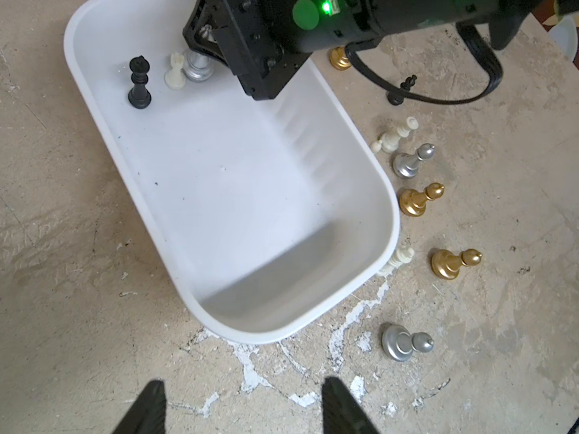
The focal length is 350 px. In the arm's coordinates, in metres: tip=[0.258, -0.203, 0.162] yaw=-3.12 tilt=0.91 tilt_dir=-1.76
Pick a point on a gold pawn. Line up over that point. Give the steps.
Gold pawn: at (445, 261)
Where the gripper would land: (190, 380)
Offset right in the picture ≈ 0.215 m
Offset up in the picture ≈ 0.085 m
Picture right, in the arm's axes = (cos(yaw), sin(yaw)) = (cos(-3.12), sin(-3.12)) = (-1.000, -0.022)
Picture up, in the arm's axes = (-sin(yaw), cos(yaw)) = (0.022, -1.000)
Move = offset right · picture right + offset up · picture up = 0.215 · (-1.000, -0.022) + 0.085 · (0.022, -1.000) = (-0.213, -0.090) m
Goal = tip + move = (0.258, -0.203) + (-0.213, -0.090) = (0.045, -0.293) m
Distance to move = √((-0.213)² + (-0.090)²) = 0.231 m
Lined up before the move (within 0.02 m)? 0.231 ≥ 0.02, so no
